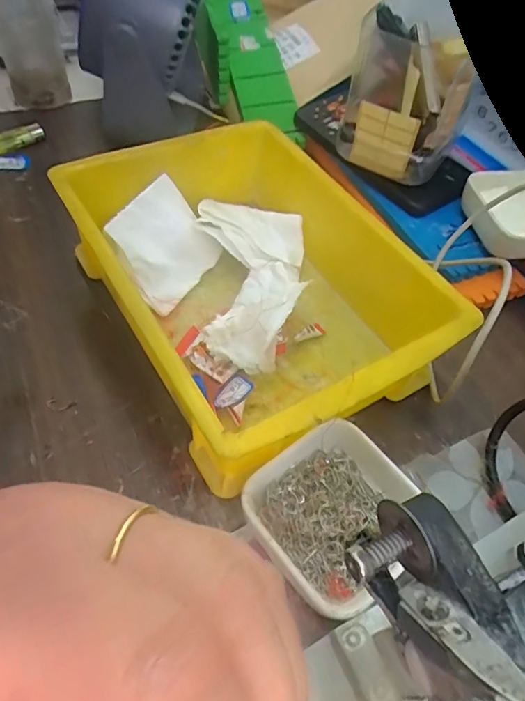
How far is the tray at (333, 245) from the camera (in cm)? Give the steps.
Edge pixels: (50, 169), (237, 495)
Actual span ≈ 25.3 cm
Span in the image = sqrt((237 - 50)^2 + (495 - 169)^2) = 376 px
Focal length ≈ 470 px
Depth = focal length * actual span / span in the image = 470 * 25.3 / 376 = 31.6 cm
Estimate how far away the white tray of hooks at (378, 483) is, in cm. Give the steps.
Edge pixels: (246, 480), (370, 603)
Actual span ≈ 9.5 cm
Span in the image = sqrt((370 - 246)^2 + (603 - 480)^2) = 175 px
Depth = focal length * actual span / span in the image = 470 * 9.5 / 175 = 25.5 cm
